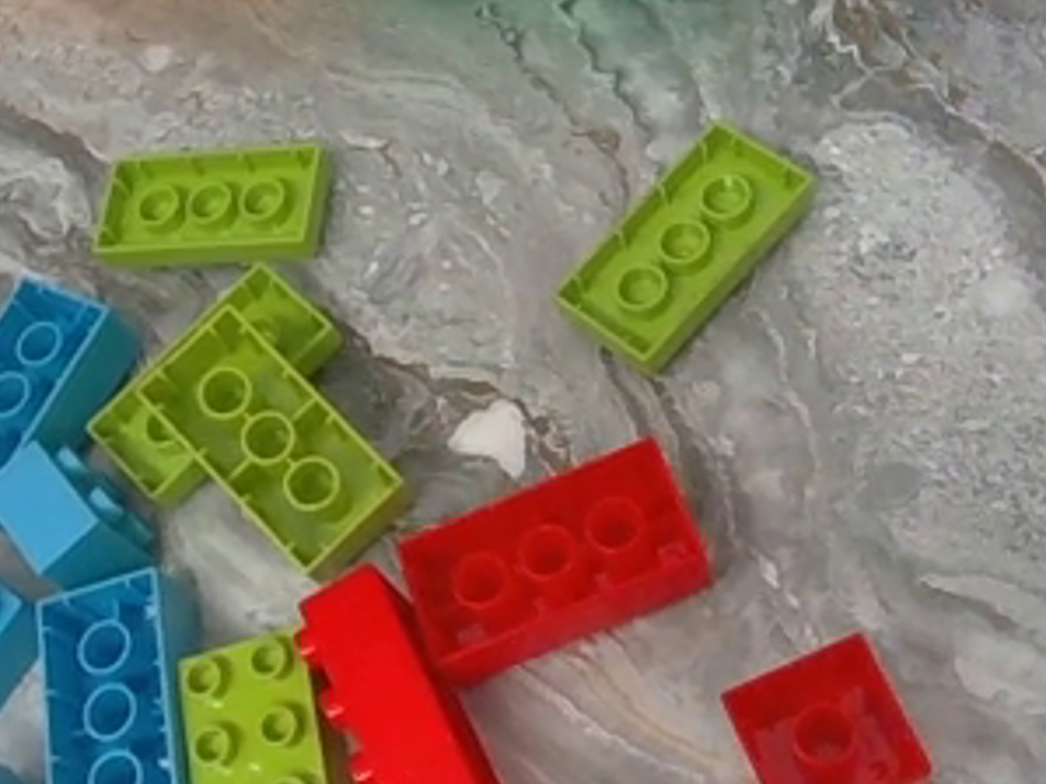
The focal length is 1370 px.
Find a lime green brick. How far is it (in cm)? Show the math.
Position in the image: (725, 208)
Opposite edges: (602, 339), (770, 152)
Apparent span = √((770 - 602)² + (339 - 152)²) = 251 px
Physical span ≈ 6.4 cm
Depth = focal length · physical span / apparent span = 1370 · 6.4 / 251 = 34.9 cm
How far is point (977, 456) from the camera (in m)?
0.31
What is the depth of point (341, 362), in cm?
36.2
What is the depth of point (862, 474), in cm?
31.7
